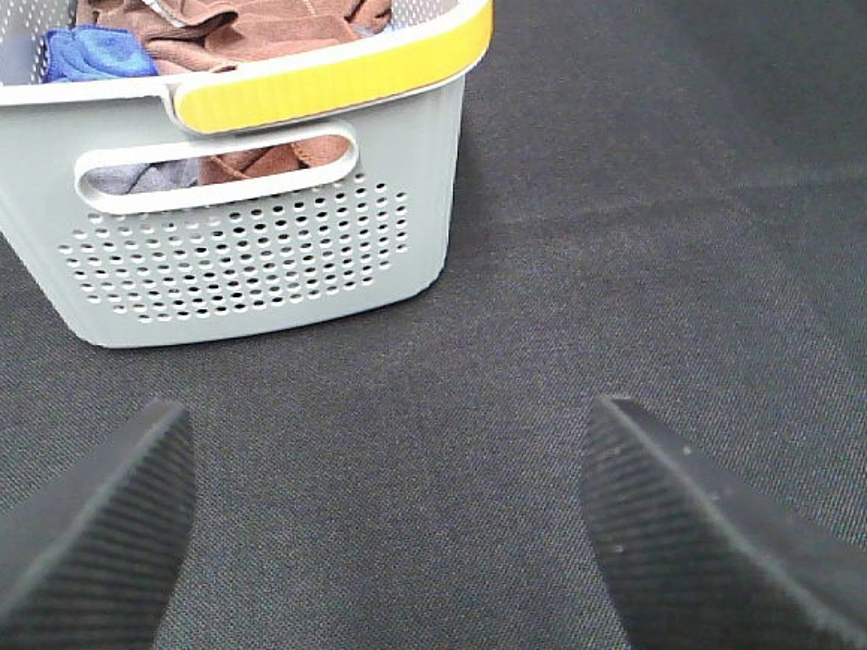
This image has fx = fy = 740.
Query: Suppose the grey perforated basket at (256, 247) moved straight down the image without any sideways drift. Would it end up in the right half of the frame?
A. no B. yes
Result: A. no
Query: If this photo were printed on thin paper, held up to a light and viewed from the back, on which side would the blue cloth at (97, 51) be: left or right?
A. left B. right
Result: B. right
